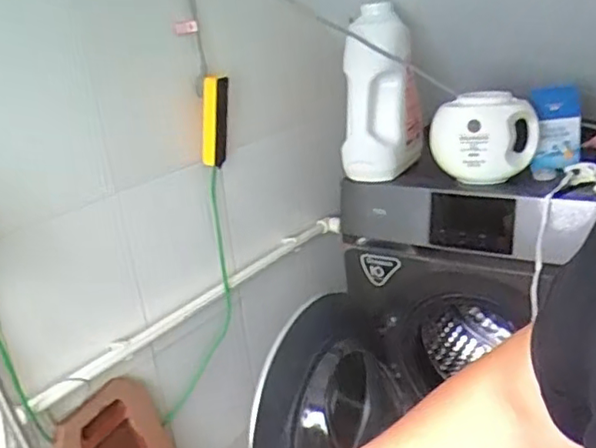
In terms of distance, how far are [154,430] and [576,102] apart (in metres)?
1.024

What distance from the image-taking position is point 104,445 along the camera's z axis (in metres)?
1.052

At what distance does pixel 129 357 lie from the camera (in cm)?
108.3

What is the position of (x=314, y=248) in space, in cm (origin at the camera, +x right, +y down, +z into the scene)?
(4.2, 5.9, 147.9)

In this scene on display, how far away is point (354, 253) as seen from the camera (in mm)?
1307

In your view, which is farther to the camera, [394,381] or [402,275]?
[394,381]

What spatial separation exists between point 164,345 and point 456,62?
2.895ft

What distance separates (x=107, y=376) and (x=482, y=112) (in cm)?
81.5

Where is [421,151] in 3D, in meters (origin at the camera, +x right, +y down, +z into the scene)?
(0.273, -0.160, 1.334)

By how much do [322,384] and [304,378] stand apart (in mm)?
50

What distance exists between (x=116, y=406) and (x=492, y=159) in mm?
814

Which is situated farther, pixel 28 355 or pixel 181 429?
pixel 181 429

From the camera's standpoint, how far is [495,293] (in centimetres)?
130.6

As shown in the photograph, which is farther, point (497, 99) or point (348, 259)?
point (348, 259)

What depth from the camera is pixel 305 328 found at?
114.1 centimetres

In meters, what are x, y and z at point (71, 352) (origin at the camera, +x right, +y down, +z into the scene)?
(-0.421, 0.239, 1.132)

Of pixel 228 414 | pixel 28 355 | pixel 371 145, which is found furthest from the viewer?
pixel 228 414

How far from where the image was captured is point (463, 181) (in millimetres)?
1155

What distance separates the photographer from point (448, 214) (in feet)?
3.915

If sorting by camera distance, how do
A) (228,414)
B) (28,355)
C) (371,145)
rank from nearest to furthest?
(28,355)
(371,145)
(228,414)

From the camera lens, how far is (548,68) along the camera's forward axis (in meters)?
1.150

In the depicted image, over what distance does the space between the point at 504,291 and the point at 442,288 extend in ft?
0.512

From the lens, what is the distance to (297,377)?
3.559 ft
